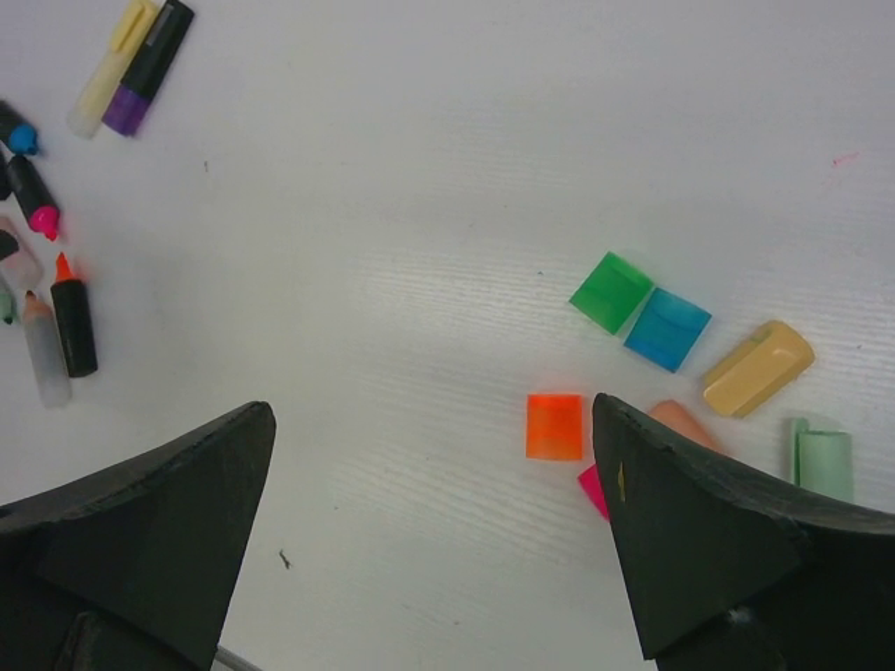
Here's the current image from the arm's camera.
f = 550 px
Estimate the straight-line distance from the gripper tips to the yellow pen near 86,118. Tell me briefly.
17.3 inches from the fingertips.
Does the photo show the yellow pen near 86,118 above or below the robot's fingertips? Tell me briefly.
In the photo, the yellow pen near 86,118 is above the robot's fingertips.
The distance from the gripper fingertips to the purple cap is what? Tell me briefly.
approx 15.2 inches
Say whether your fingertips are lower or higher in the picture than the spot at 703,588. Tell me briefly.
The fingertips are higher in the picture.
